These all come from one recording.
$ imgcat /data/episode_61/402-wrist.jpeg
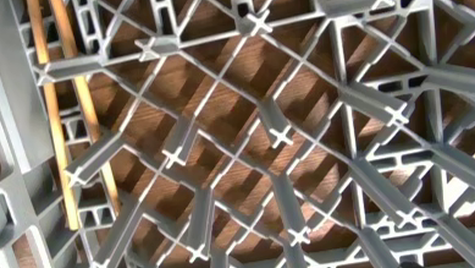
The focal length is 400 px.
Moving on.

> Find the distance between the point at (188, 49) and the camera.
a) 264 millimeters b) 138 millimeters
a) 264 millimeters
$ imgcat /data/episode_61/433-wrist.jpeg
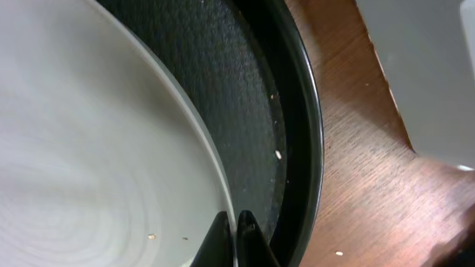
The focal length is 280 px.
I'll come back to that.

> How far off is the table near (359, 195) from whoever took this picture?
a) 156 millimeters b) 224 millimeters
b) 224 millimeters
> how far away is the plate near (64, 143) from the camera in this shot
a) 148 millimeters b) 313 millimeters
a) 148 millimeters
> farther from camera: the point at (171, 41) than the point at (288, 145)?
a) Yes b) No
b) No
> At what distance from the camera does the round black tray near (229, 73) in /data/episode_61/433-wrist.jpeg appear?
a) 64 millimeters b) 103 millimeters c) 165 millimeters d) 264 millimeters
c) 165 millimeters
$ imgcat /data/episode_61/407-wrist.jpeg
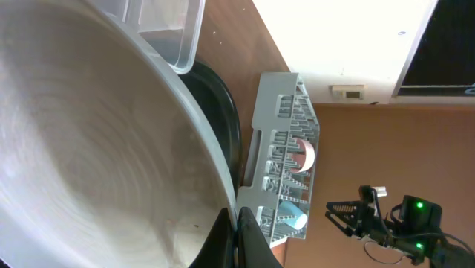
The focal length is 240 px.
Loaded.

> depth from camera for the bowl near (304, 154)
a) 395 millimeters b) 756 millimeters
b) 756 millimeters
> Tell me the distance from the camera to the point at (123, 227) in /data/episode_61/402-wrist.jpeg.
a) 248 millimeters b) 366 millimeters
a) 248 millimeters
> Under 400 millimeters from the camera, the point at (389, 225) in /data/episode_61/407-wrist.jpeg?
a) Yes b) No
b) No
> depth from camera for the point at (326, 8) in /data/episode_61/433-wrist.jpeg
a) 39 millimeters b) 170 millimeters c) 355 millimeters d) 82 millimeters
b) 170 millimeters
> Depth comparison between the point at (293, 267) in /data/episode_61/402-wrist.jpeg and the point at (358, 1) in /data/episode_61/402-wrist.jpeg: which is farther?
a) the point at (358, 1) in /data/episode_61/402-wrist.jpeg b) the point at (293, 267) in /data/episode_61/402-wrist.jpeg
b) the point at (293, 267) in /data/episode_61/402-wrist.jpeg
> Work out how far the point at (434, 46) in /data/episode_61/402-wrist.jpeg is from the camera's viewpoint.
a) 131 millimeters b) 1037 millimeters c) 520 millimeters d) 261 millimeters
d) 261 millimeters
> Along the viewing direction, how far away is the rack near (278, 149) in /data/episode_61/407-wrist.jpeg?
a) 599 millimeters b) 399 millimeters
a) 599 millimeters
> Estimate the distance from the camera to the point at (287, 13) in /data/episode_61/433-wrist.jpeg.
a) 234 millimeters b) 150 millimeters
b) 150 millimeters
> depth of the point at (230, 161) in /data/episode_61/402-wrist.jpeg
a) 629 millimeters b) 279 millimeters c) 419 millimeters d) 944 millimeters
b) 279 millimeters
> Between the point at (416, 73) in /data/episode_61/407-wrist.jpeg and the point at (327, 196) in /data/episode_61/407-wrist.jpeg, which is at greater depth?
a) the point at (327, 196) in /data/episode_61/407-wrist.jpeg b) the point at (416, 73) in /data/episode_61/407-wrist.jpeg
a) the point at (327, 196) in /data/episode_61/407-wrist.jpeg
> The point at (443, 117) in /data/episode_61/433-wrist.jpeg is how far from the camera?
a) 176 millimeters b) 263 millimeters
a) 176 millimeters
